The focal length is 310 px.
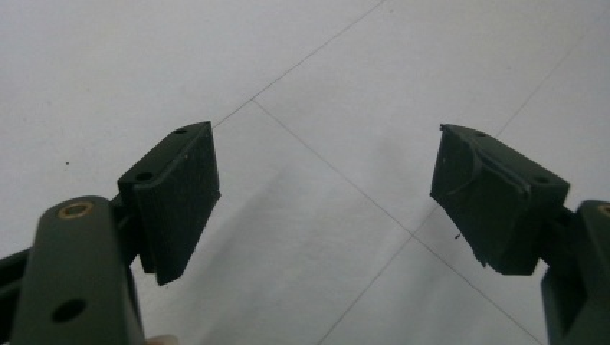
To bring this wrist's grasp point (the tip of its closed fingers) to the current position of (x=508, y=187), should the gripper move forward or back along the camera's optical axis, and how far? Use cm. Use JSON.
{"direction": "back", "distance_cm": 3.7}

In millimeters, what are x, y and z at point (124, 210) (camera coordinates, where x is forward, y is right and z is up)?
(75, -43, -9)

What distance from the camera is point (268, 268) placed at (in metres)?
0.113

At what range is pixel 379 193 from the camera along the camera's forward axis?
0.125 meters

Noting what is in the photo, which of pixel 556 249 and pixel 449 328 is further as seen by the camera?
pixel 449 328

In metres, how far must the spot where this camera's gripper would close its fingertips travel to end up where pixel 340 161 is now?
0.027

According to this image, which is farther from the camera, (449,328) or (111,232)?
(449,328)

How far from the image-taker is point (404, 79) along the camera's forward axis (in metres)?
0.150

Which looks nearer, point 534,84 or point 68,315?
point 68,315

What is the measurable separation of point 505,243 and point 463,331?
4.5cm

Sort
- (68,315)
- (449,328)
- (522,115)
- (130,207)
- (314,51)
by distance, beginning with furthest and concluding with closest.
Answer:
1. (314,51)
2. (522,115)
3. (449,328)
4. (130,207)
5. (68,315)

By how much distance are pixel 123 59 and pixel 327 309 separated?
0.160m

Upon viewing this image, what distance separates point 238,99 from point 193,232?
7.9cm

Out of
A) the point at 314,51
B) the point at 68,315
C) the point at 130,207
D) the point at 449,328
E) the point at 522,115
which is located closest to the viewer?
the point at 68,315

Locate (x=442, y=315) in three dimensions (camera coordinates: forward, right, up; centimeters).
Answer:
(10.4, 4.6, -4.8)

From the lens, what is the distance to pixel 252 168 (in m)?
0.132

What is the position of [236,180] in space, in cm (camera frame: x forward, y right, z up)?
(13.0, -2.9, -0.3)

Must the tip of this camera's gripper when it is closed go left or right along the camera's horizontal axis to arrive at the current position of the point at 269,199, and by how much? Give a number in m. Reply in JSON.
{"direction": "left", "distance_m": 0.019}

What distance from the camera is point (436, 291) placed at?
0.353 feet

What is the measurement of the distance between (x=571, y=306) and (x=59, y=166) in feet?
0.588

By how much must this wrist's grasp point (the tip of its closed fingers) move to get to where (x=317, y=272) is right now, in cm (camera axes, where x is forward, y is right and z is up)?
(0.4, 0.0, -4.0)

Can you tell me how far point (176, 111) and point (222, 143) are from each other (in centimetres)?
3.0

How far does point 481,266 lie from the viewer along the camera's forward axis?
0.363 ft

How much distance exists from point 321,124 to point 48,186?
0.120m

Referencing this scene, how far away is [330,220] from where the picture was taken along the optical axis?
12.1 cm

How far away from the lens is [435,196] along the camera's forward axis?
118 millimetres

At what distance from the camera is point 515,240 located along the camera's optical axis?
0.072 m
